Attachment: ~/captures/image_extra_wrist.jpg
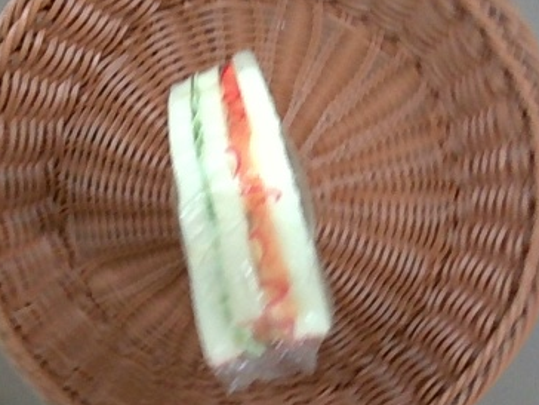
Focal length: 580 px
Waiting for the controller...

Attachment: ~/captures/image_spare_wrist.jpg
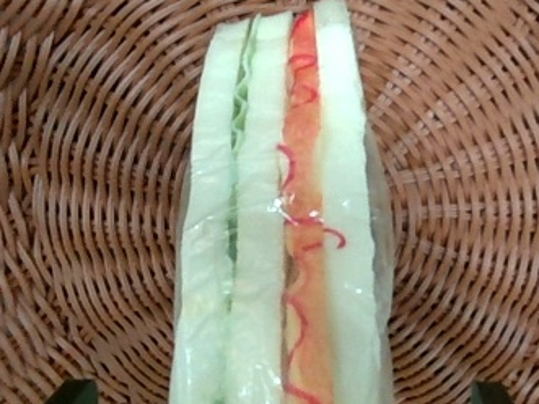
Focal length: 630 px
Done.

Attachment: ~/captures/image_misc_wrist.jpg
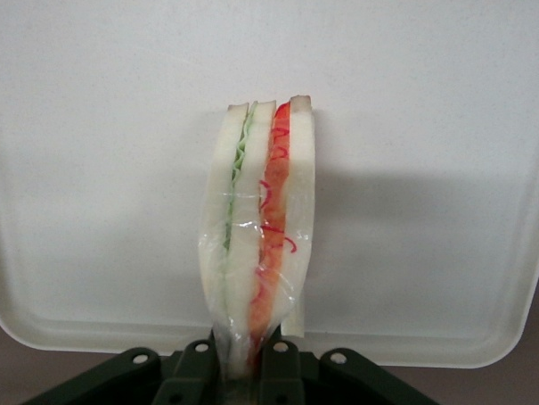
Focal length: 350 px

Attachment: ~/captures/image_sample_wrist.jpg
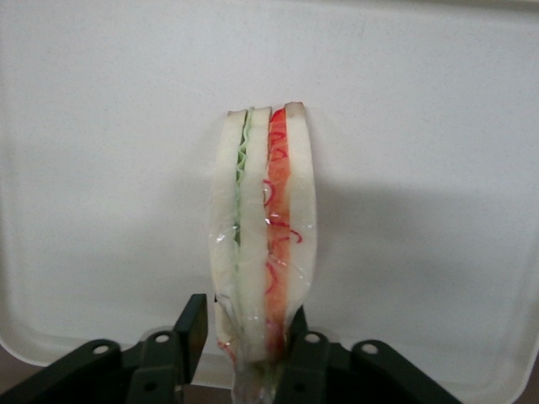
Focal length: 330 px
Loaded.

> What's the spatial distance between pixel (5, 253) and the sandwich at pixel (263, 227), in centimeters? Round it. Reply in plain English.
In the real scene, pixel (5, 253) and the sandwich at pixel (263, 227) are separated by 20 centimeters, point to point.
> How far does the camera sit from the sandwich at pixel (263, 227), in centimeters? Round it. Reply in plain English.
The depth of the sandwich at pixel (263, 227) is 15 centimeters.
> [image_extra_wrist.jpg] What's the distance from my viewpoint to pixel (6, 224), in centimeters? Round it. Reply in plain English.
Pixel (6, 224) sits 29 centimeters from the camera.
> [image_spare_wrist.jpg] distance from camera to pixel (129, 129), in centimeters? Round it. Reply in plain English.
Pixel (129, 129) has a depth from the camera of 24 centimeters.
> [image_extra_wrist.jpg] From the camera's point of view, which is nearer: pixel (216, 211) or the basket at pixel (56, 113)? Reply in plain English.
Between pixel (216, 211) and the basket at pixel (56, 113), the one that comes first in depth is pixel (216, 211).
